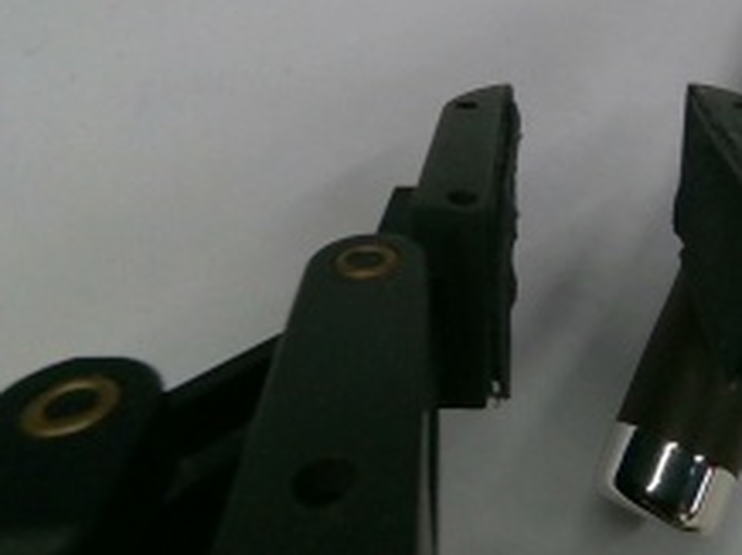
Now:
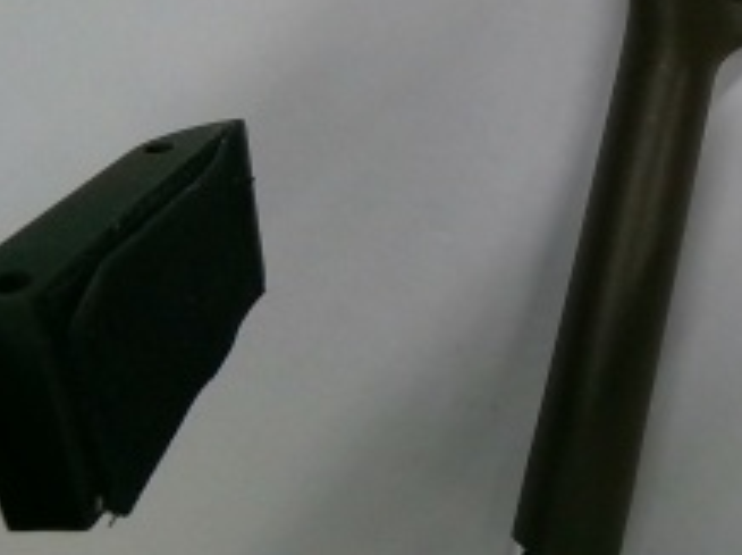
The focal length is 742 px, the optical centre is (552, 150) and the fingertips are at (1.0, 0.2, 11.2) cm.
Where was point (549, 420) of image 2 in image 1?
[674, 310]
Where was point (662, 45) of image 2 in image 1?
out of view
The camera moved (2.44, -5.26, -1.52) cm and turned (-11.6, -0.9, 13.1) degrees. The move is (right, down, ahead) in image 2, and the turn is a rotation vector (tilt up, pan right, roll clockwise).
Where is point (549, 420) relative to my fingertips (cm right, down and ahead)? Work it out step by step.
Same point in image 1: (674, 310)
Lens distortion: small
Corrected for the turn = (674, 310) rotated by (11.6, 0.9, -13.1) degrees = (699, 126)
Parallax in y = 126 - 420 = -294 px
Pixels from centre = 126 - 150 = -24 px
Depth = (focal length * move down - pixels from centre * move ahead) / parallax = (742 * (-5.26) - (-24) * (-1.52)) / (-294) = (-3902.92 - 36.48) / (-294) = -3939.4 / (-294) = 13.4 cm
Right of the camera = (x - centre x) * depth / focal length = (549 - 552) * 13.4 / 742 = -0.1 cm
Down from the camera = (y - centre y) * depth / focal length = (420 - 150) * 13.4 / 742 = 4.9 cm
From the fingertips = (right, down, depth) - fingertips = (-0.1, 4.9, 13.4) - (1.0, 0.2, 11.2) = (-1.1, 4.7, 2.2) cm
Would closing now pinch that exact spot? no
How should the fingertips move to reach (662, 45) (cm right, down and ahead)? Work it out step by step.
Same point in image 1: out of view, so can't triangulate
Depth by eye: about 14.1 cm
Right of the camera = (x - centre x) * depth / focal length = (662 - 552) * 14.1 / 742 = 2.1 cm
Down from the camera = (y - centre y) * depth / focal length = (45 - 150) * 14.1 / 742 = -2.0 cm
From the fingertips = (right, down, depth) - fingertips = (2.1, -2.0, 14.1) - (1.0, 0.2, 11.2) = (1.1, -2.2, 2.9) cm
Would closing now pinch that exact spot? no
